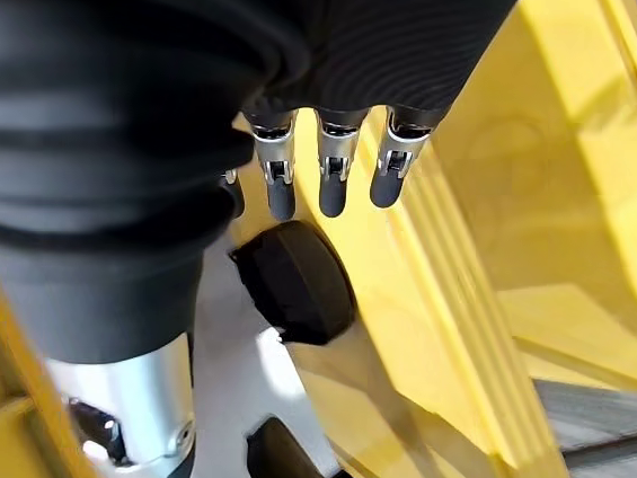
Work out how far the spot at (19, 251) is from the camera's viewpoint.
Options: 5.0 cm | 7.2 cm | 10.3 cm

5.0 cm

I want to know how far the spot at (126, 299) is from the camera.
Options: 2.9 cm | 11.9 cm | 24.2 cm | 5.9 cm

5.9 cm

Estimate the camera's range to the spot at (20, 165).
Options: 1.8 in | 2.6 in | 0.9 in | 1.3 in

1.8 in

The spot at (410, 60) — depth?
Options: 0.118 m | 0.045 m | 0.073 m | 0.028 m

0.073 m

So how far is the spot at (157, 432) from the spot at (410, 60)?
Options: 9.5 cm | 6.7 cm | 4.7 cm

9.5 cm

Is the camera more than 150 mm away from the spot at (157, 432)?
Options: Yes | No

No

